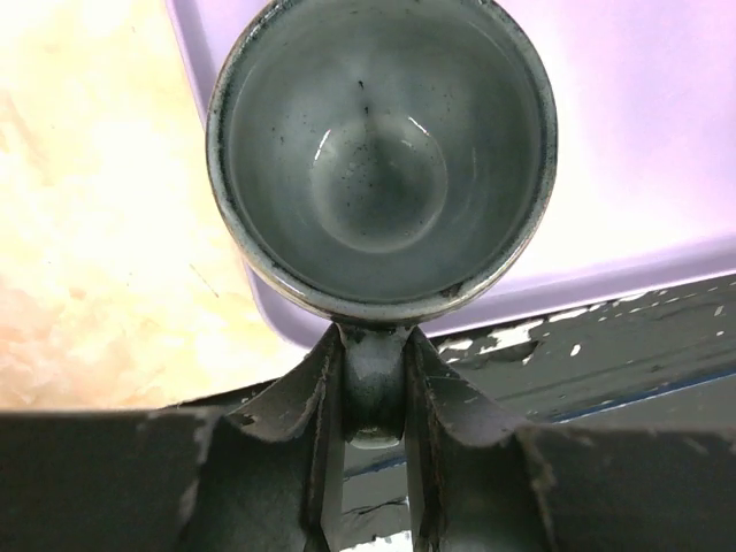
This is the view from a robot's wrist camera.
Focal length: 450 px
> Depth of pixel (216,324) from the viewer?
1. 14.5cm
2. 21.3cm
2. 21.3cm
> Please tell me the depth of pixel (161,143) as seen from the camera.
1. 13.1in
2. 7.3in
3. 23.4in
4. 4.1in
2. 7.3in
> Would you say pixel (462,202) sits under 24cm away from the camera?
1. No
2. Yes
2. Yes
